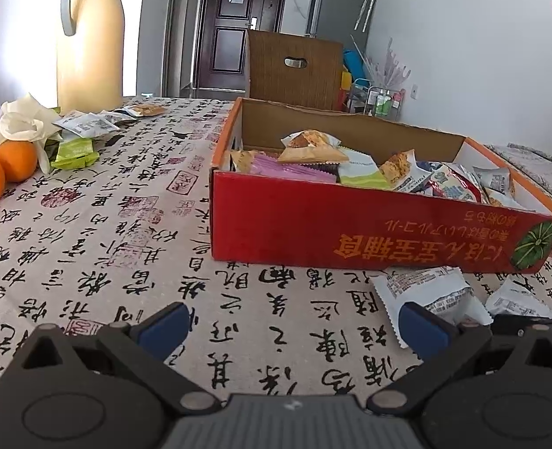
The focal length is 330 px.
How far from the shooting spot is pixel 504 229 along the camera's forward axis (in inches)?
8.88

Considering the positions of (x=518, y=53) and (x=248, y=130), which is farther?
(x=518, y=53)

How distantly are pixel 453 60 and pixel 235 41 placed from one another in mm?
3629

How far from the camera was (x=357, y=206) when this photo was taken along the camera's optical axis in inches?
8.23

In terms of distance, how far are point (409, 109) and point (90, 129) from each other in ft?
6.54

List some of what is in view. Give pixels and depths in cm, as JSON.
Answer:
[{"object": "cream jug", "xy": [88, 37], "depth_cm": 44.0}]

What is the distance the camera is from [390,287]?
0.21m

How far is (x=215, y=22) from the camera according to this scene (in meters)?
4.01

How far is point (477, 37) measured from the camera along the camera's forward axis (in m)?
1.16

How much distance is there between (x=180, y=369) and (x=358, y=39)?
10.677 ft

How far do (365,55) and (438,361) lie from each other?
10.678 feet

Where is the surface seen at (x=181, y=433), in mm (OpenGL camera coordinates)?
(-17, -37, -48)

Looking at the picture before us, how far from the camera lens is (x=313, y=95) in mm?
1204

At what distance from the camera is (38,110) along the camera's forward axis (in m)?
0.33

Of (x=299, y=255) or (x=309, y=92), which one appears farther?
(x=309, y=92)

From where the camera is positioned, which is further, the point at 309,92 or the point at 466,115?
the point at 466,115

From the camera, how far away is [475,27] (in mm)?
1162

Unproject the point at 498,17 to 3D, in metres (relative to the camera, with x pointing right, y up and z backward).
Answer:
(0.960, 0.917, -0.981)
